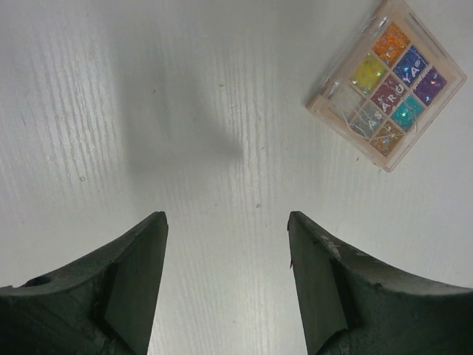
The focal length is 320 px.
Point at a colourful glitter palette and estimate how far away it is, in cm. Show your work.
Location: (390, 88)
Edges: (346, 137), (430, 33)
Apparent size = sqrt((430 - 346)^2 + (137 - 33)^2) = 134 px
True size ≈ 7.2 cm
Depth = focal length * true size / apparent size = 320 * 7.2 / 134 = 17.2 cm
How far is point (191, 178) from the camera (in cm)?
18.2
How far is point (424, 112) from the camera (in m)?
0.192
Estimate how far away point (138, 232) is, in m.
0.112
